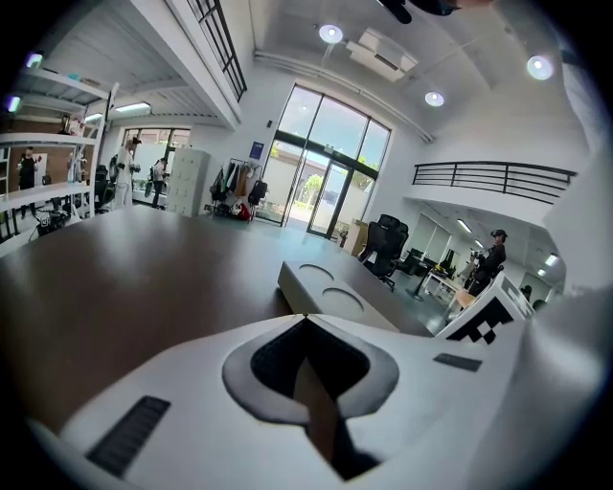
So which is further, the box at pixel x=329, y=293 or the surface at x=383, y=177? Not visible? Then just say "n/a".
The surface at x=383, y=177.

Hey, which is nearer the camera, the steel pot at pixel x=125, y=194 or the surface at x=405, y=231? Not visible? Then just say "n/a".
n/a

